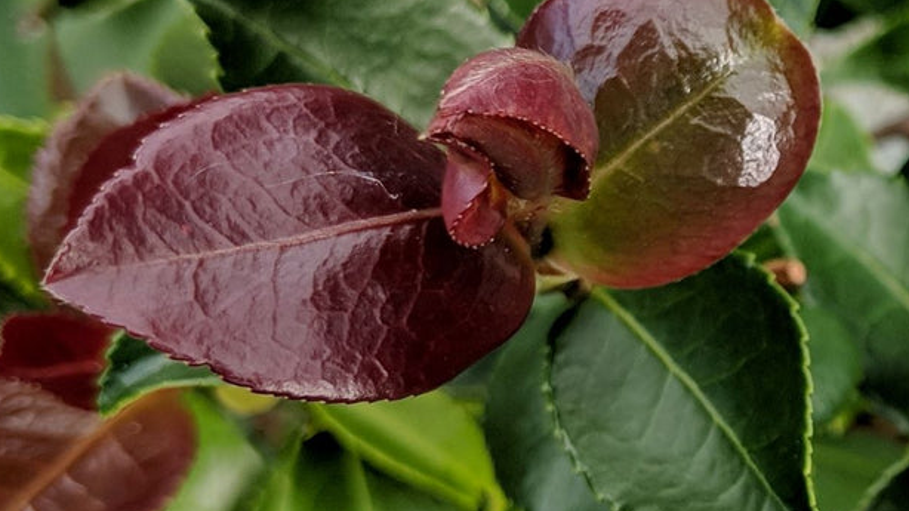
The offset in depth of point (x=95, y=461) relative to the bronze-tinged leaf at (x=293, y=251) is 6.6cm.
Judging by eye, point (x=252, y=30) is 24.8cm from the camera.
Relative to the camera, point (x=587, y=421) sits at a depth of 24.7cm.
